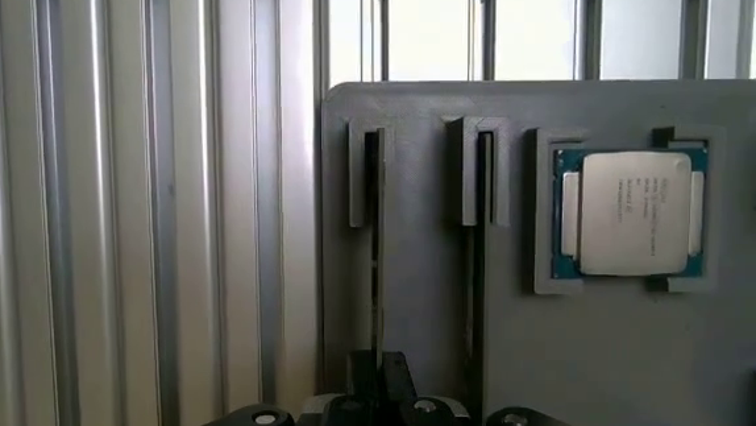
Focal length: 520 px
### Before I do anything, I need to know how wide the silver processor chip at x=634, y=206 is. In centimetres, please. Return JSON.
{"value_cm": 3.8}

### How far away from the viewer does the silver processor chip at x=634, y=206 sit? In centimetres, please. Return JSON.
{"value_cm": 17.5}

